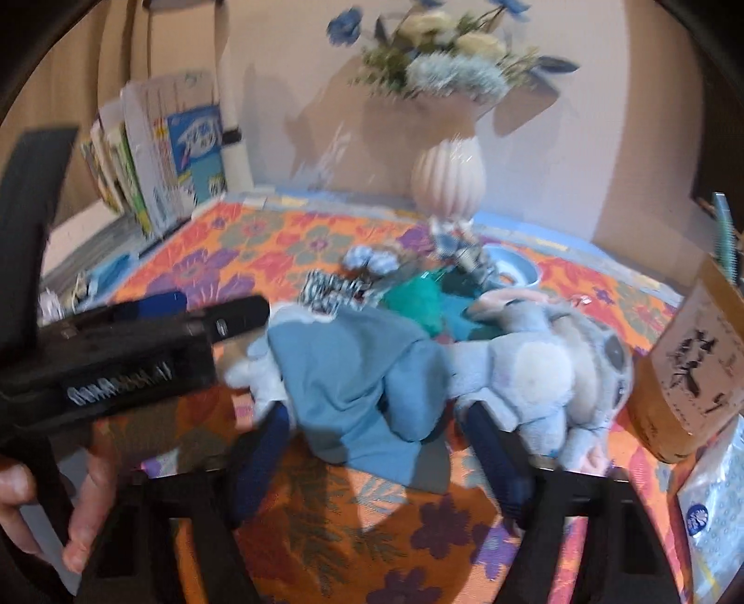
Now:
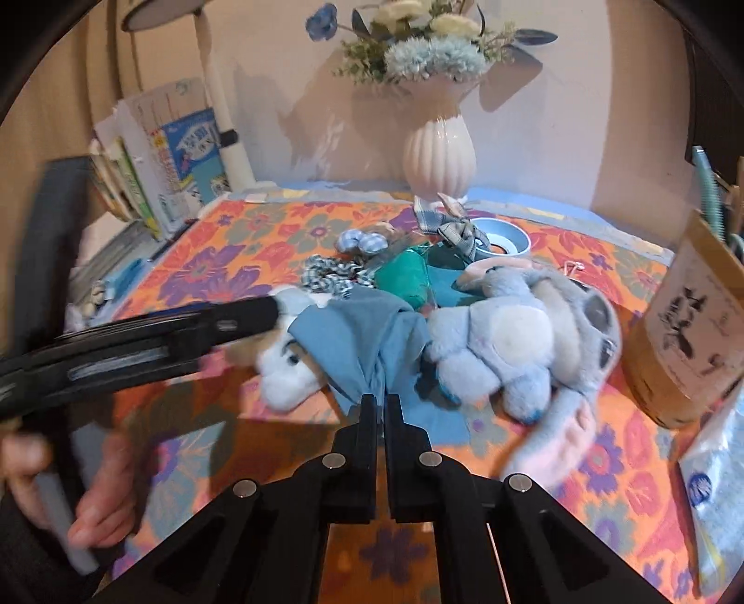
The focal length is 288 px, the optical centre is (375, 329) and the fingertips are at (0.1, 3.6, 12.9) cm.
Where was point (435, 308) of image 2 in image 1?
[452, 340]
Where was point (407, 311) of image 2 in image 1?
[424, 341]
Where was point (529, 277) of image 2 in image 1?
[547, 312]
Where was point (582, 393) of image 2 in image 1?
[594, 432]
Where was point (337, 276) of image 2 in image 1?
[341, 294]
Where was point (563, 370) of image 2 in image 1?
[579, 410]
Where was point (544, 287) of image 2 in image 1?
[563, 324]
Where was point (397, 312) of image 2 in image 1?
[414, 342]
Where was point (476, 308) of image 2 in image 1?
[498, 344]
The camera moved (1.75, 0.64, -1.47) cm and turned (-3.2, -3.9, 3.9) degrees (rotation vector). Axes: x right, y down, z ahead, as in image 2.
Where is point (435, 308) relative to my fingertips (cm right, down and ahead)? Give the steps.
In image 1: (452, 340)
Lens distortion: small
With the camera's turn undone = (452, 340) rotated by (3.2, 3.9, -3.9) degrees = (473, 318)
Shift in x = 473 - 435 = 38 px
Pixels from centre = 473 - 375 = 98 px
Depth = (focal length * move right - pixels from centre * move ahead) / shift = (288 * 1.75 - 98 * (-1.47)) / 38 = (504 - (-144.06)) / 38 = 648.06 / 38 = 17.1 cm
Right of the camera = (x - centre x) * depth / focal length = (435 - 375) * 17.1 / 288 = 3.6 cm
Down from the camera = (y - centre y) * depth / focal length = (308 - 329) * 17.1 / 288 = -1.2 cm
From the fingertips = (right, down, depth) - fingertips = (3.6, -1.2, 17.1) - (0.1, 3.6, 12.9) = (3.5, -4.8, 4.2) cm
Between the fingers? no
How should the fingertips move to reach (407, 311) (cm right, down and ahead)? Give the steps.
In image 1: (424, 341)
Lens distortion: small
With the camera's turn undone = (424, 341) rotated by (3.2, 3.9, -3.9) degrees = (445, 321)
Shift in x = 445 - 407 = 38 px
Pixels from centre = 445 - 375 = 70 px
Depth = (focal length * move right - pixels from centre * move ahead) / shift = (288 * 1.75 - 70 * (-1.47)) / 38 = (504 - (-102.9)) / 38 = 606.9 / 38 = 16.0 cm
Right of the camera = (x - centre x) * depth / focal length = (407 - 375) * 16.0 / 288 = 1.8 cm
Down from the camera = (y - centre y) * depth / focal length = (311 - 329) * 16.0 / 288 = -1.0 cm
From the fingertips = (right, down, depth) - fingertips = (1.8, -1.0, 16.0) - (0.1, 3.6, 12.9) = (1.7, -4.6, 3.1) cm
Between the fingers? no
